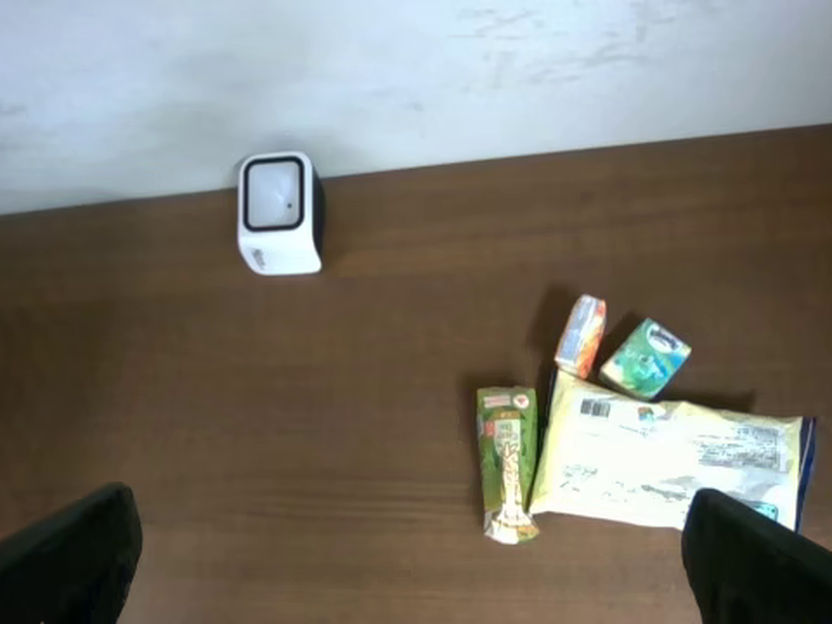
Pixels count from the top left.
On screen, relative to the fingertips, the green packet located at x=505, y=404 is higher.
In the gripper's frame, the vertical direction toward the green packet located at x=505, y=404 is down.
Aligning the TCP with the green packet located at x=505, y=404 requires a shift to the right.
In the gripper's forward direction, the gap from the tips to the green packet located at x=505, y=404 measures 36.9 centimetres.
